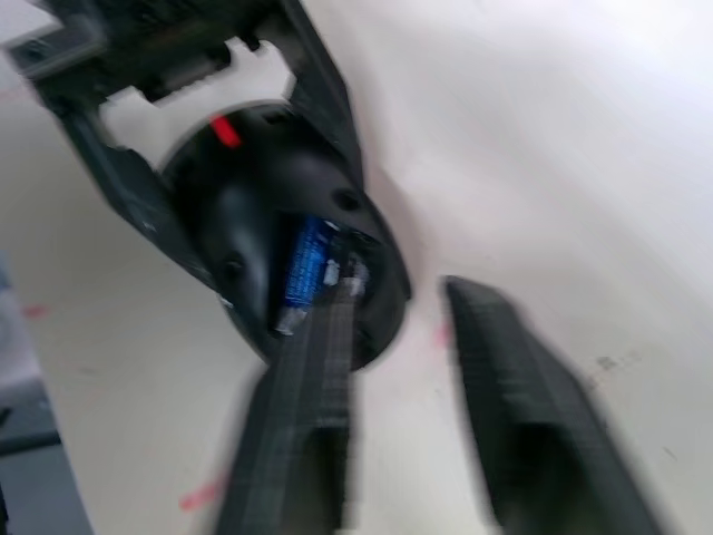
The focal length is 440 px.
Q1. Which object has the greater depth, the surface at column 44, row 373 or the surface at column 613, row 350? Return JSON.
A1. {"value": "surface at column 44, row 373"}

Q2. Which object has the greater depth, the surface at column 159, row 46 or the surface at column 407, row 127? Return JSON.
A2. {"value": "surface at column 407, row 127"}

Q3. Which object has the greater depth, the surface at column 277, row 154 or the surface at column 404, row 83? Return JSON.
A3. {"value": "surface at column 404, row 83"}

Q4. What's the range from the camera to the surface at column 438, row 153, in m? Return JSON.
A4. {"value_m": 0.163}

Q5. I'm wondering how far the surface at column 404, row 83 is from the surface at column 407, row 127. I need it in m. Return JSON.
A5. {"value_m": 0.021}

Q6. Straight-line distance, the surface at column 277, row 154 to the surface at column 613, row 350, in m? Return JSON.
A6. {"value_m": 0.121}

